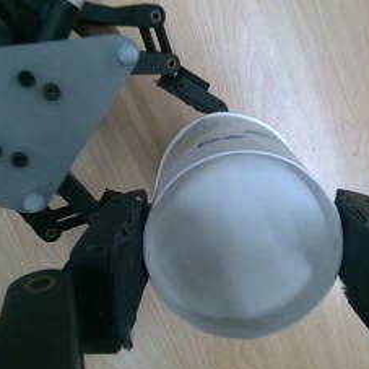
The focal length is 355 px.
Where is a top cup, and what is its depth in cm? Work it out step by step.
Position in the image: (242, 244)
Opposite edges: (160, 297), (306, 168)
Size in the image = √((306 - 160)² + (297 - 168)²) = 195 px
Actual size ≈ 5.0 cm
Depth = focal length × actual size / size in the image = 355 × 5.0 / 195 = 9.1 cm
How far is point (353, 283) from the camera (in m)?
0.09
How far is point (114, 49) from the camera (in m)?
0.10
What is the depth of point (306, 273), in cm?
9.2
